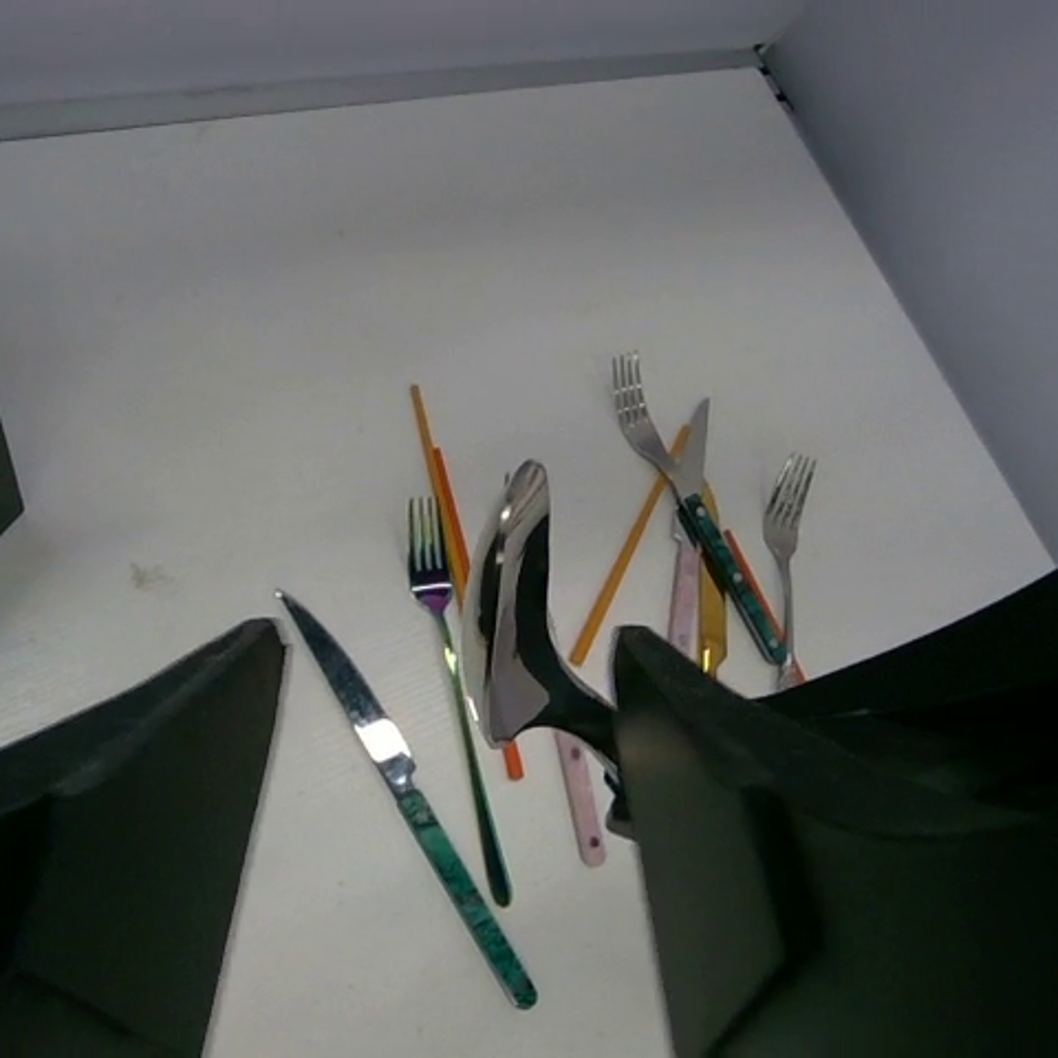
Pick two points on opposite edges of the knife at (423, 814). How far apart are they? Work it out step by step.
Real size: about 21.7 cm
Edges: (310, 613), (532, 1006)
Size in pixels = sqrt((532 - 310)^2 + (1006 - 613)^2) = 451 px
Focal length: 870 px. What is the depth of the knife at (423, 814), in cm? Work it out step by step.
Distance from the camera = focal length * real size / size in pixels = 870 * 21.7 / 451 = 41.9 cm
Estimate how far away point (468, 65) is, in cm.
60.7
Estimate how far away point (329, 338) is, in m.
0.492
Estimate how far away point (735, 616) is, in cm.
52.8
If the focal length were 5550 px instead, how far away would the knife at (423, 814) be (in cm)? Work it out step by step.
Distance from the camera = focal length * real size / size in pixels = 5550 * 21.7 / 451 = 267.0 cm
